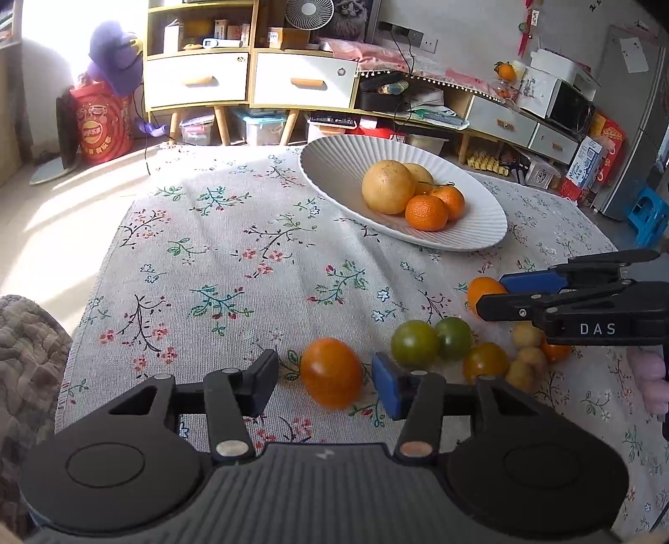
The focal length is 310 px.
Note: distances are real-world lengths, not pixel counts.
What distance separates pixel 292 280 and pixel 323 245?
4.4 centimetres

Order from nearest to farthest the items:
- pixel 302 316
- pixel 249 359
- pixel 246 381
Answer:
pixel 246 381 → pixel 249 359 → pixel 302 316

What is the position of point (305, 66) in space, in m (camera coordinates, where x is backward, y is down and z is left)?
(-0.877, -0.756, 0.069)

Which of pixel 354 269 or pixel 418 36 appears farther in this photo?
pixel 418 36

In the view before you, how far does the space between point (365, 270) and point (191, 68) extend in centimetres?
102.3

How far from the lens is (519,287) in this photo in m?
0.200

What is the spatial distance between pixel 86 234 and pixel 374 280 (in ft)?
2.723

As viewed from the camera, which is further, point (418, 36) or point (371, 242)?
point (418, 36)

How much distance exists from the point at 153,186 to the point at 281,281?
0.609 ft

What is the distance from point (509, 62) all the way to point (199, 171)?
1.746 metres

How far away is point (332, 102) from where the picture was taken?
1004mm

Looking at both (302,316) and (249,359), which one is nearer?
(249,359)

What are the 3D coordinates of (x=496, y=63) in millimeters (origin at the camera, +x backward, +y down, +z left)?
(-1124, -1161, -895)

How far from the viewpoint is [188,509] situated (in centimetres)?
4.0

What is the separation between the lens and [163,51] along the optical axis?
0.734 m

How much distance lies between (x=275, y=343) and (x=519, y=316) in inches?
5.80

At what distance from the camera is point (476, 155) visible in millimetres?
1375

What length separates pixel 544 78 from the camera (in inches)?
40.21

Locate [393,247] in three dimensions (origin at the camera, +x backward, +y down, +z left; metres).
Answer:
(-0.255, -0.032, -0.057)

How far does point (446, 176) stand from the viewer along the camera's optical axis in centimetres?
32.6

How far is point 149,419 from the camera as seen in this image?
65 mm

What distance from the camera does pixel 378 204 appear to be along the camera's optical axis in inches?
10.49

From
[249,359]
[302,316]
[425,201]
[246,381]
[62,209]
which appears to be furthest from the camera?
[62,209]
